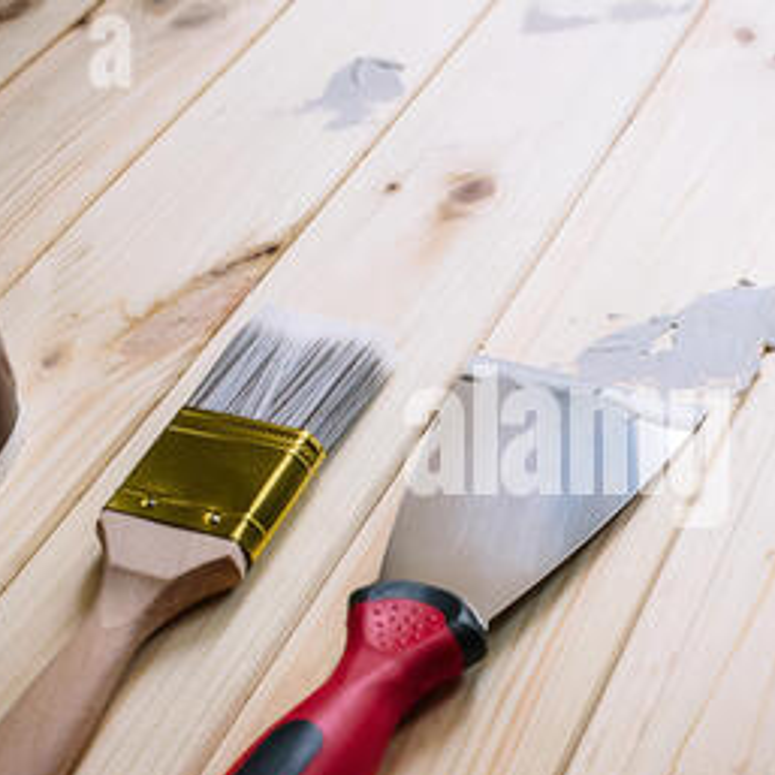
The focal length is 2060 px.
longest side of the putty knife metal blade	9.7 centimetres
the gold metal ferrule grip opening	5.6 centimetres
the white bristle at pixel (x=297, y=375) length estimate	5.4 centimetres
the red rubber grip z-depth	49.1 centimetres
